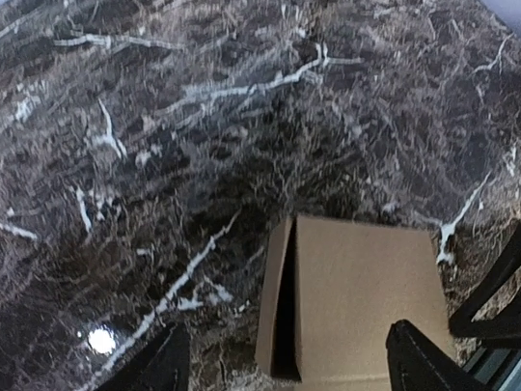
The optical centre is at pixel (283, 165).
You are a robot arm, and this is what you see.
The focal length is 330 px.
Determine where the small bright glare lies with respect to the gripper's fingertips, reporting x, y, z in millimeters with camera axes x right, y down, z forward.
(-145, 85, 116)
